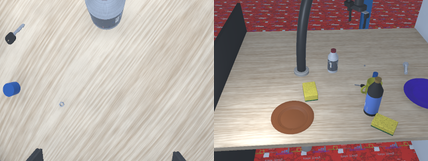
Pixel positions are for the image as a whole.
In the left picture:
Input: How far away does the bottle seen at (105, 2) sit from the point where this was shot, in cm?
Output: 23.5cm.
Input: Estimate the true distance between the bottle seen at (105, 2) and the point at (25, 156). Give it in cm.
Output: 38.4cm.
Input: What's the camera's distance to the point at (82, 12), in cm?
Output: 35.9cm.
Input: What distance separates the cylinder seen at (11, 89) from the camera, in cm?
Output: 34.4cm.
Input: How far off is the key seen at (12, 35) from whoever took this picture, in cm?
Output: 36.1cm.
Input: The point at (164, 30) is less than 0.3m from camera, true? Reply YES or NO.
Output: NO.
